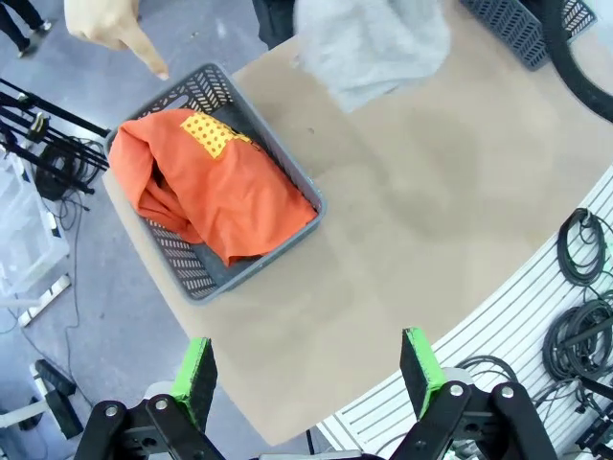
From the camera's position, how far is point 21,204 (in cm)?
143.6

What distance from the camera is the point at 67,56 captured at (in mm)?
1697

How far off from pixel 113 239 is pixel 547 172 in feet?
5.539

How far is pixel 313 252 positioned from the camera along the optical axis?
21.75 inches

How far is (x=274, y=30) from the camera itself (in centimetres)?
85.5

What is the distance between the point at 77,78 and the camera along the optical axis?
1.655 m

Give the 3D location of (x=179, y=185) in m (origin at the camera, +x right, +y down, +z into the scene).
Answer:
(-0.180, -0.066, 0.470)

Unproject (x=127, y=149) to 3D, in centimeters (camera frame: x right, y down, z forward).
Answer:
(-24.0, -11.0, 41.7)

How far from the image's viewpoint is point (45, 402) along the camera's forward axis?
1356 mm

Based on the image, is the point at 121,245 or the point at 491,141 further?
the point at 121,245

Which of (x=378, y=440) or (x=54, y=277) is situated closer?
(x=378, y=440)

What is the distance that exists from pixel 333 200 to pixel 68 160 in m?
1.683

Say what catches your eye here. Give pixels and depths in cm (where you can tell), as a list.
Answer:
- orange T-shirt (212, 187): 48.8 cm
- grey shirt (369, 39)

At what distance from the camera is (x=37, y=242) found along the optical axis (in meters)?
1.523

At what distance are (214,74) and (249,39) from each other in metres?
1.328

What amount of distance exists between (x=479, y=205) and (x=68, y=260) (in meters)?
1.818

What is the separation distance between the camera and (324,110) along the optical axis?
58.0cm

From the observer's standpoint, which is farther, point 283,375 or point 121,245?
point 121,245
